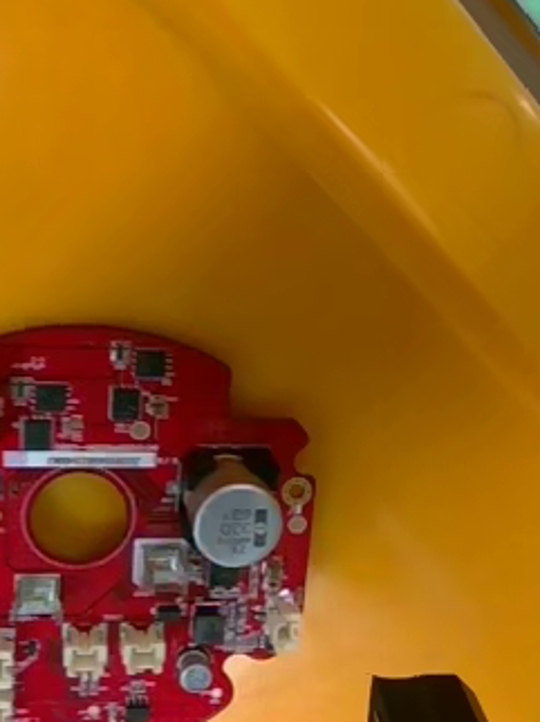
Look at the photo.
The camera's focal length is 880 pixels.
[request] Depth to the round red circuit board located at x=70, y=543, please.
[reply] 168 millimeters
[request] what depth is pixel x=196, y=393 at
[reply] 165 millimeters
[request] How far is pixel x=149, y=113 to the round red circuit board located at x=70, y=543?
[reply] 82 millimeters
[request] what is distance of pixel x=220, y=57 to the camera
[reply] 138 millimeters
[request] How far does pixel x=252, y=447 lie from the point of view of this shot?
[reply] 169 millimeters
